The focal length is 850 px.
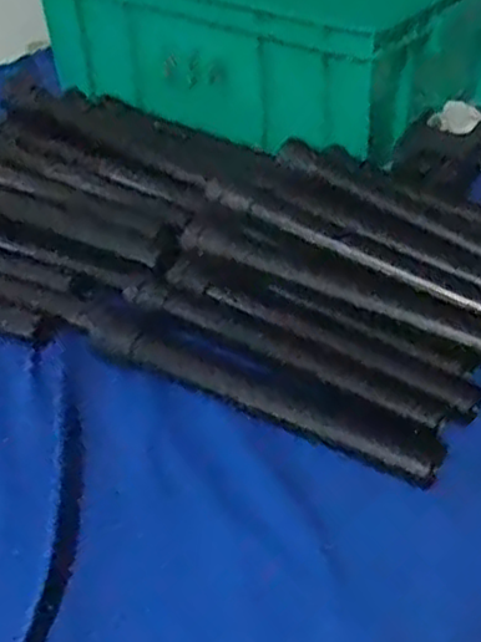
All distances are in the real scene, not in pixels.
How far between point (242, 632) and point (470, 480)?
0.163 meters

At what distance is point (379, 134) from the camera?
0.754 m

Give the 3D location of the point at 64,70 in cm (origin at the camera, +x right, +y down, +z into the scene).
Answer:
(-18.8, -26.7, 95.0)

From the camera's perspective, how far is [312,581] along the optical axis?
44.5cm

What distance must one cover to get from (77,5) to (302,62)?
0.279 meters

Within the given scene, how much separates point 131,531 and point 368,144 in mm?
418

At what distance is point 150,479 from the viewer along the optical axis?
20.16 inches

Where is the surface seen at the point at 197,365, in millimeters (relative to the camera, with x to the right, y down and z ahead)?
(-29, 30, 575)

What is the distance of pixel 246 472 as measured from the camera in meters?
0.508

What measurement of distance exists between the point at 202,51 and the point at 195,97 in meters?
0.052

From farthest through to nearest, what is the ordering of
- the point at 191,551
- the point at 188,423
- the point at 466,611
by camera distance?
the point at 188,423
the point at 191,551
the point at 466,611

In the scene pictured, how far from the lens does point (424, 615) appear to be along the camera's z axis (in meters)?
0.426

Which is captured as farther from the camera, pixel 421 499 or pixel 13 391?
pixel 13 391

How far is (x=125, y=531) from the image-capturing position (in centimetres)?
48.6

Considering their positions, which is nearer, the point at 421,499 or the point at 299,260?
the point at 421,499

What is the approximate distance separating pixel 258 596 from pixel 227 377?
16.5cm

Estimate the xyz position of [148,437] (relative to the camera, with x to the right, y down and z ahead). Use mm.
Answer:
(-58, 74, 538)

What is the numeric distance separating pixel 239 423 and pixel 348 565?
12.4 cm

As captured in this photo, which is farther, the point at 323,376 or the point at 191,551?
the point at 323,376

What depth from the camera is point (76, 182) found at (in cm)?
72.3

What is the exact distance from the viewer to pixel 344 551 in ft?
1.502

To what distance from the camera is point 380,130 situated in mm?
755

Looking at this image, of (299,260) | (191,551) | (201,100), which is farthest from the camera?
(201,100)
